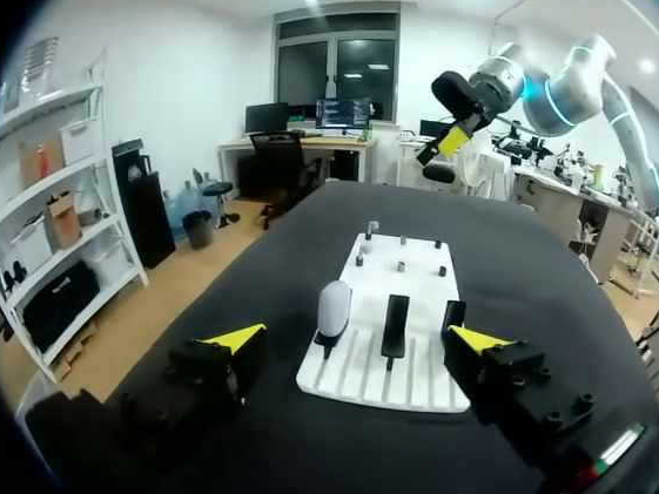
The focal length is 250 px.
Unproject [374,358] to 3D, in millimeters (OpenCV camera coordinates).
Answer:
(40, 105, 212)

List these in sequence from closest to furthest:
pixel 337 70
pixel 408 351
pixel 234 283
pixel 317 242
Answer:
1. pixel 408 351
2. pixel 234 283
3. pixel 317 242
4. pixel 337 70

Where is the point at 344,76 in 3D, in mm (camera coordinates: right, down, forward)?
(137, -2114, 2547)

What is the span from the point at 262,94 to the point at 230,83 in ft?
2.06

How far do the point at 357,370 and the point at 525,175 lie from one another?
1754 mm

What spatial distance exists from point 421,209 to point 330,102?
7.409ft

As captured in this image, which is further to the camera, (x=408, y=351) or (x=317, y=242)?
(x=317, y=242)

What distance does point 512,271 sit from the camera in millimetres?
321

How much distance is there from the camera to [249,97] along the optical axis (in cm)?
267.6

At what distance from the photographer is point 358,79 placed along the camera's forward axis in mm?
2509

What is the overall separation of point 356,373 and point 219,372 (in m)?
0.16

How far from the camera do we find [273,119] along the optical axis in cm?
251.9

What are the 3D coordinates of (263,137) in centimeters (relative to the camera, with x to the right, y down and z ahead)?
(-55.7, -88.4, 184.0)

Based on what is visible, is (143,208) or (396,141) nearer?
(143,208)

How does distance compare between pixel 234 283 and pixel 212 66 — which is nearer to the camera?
pixel 234 283

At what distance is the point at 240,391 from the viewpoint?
0.257ft

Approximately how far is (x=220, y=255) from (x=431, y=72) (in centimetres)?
280.6

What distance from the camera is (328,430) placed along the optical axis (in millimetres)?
158

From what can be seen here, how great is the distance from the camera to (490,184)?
1.07 meters

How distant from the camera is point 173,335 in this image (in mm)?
241

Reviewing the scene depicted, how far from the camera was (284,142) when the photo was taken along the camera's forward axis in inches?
71.16

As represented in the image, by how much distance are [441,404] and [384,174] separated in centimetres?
275.2

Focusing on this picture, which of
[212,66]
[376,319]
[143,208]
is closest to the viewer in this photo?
[376,319]
